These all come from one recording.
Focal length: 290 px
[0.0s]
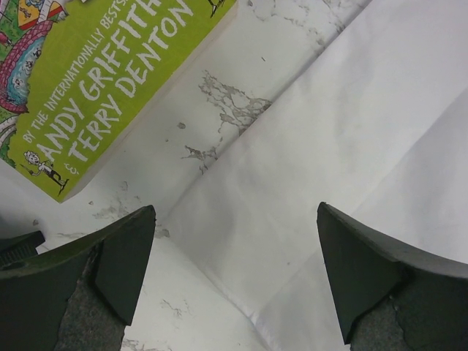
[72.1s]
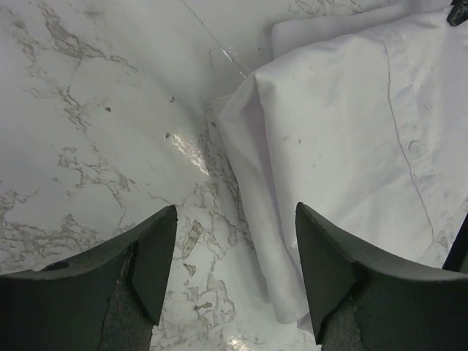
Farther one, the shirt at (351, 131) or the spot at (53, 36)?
The shirt at (351, 131).
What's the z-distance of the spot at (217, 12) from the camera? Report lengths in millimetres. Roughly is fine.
~194 mm.
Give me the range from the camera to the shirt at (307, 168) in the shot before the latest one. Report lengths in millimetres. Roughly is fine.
~197 mm.
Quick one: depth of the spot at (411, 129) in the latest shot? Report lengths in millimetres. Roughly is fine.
~231 mm.
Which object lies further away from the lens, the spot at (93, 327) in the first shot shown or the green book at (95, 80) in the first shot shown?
The green book at (95, 80) in the first shot shown.
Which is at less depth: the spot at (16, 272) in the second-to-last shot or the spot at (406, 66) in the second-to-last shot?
The spot at (16, 272) in the second-to-last shot.
